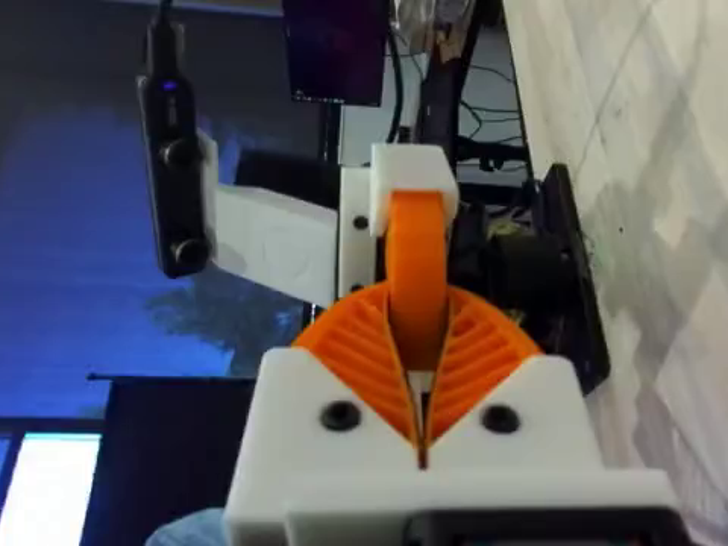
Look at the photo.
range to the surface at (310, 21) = 1.81m.
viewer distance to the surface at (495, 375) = 0.16m.
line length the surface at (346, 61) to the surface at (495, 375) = 1.94m.
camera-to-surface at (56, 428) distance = 2.23m.
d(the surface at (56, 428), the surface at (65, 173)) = 1.18m.
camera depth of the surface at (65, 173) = 2.69m.
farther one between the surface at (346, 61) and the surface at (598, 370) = The surface at (346, 61).
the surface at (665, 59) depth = 0.34m.
